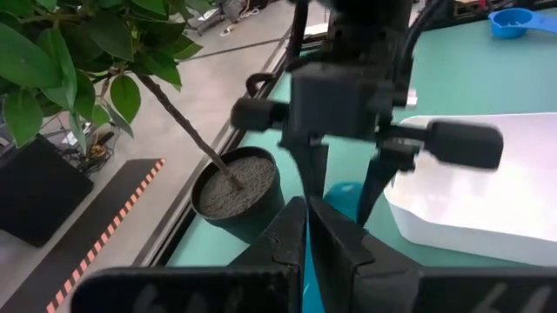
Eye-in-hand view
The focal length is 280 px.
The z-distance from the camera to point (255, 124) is 21.6 cm.
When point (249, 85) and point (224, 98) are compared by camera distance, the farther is point (224, 98).
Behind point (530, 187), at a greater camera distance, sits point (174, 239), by 12.7 cm.
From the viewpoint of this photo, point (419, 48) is 59.5 cm away.
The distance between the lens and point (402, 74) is 17.7 cm.
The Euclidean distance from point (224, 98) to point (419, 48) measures 242.5 cm.
